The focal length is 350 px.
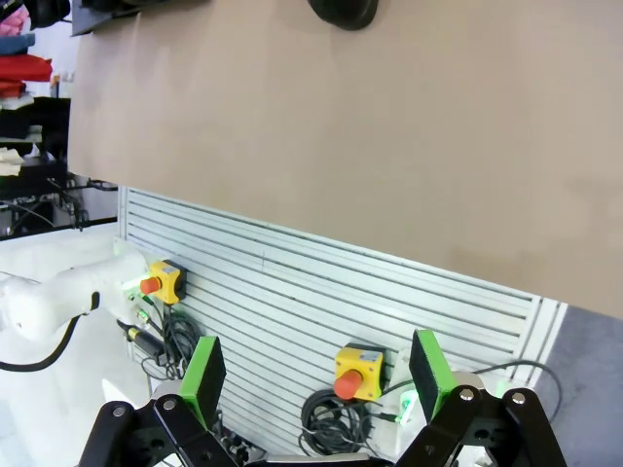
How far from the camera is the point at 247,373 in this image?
0.757 metres

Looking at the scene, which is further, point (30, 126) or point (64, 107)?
point (64, 107)

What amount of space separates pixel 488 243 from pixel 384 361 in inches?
12.34

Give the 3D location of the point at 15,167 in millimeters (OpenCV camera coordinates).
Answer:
(-1493, -363, 1300)

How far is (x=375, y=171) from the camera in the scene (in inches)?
15.63

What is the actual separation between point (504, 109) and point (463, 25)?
105mm

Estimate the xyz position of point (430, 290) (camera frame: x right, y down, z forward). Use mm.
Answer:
(185, 78, 525)

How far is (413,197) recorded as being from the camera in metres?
0.381

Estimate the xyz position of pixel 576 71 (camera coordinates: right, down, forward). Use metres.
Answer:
(0.277, -0.176, 0.263)

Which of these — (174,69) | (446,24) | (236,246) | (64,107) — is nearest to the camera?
(446,24)

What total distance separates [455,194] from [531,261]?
0.367ft

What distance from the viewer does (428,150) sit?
36.3 cm

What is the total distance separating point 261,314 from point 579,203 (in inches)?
23.29

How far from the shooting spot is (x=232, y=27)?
0.456 m

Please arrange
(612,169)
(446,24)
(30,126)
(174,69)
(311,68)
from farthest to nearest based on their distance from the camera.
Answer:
(30,126) > (174,69) > (311,68) > (446,24) > (612,169)

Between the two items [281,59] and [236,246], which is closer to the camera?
[281,59]

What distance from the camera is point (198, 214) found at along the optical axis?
29.31 inches

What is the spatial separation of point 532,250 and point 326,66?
0.322m

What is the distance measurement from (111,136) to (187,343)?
51.7cm

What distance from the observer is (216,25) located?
46.9 cm

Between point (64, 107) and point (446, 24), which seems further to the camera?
point (64, 107)

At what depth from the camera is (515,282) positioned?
0.340 metres

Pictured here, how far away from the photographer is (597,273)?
0.290 meters
